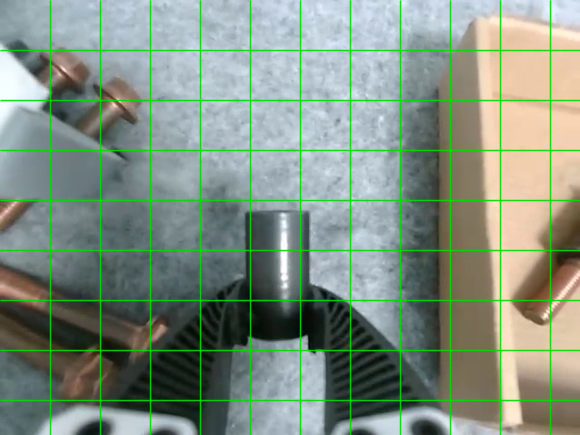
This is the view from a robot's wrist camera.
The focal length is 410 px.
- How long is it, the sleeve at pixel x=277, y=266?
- 37 millimetres
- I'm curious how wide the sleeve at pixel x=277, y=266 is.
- 18 millimetres
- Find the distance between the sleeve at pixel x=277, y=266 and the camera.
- 116 millimetres
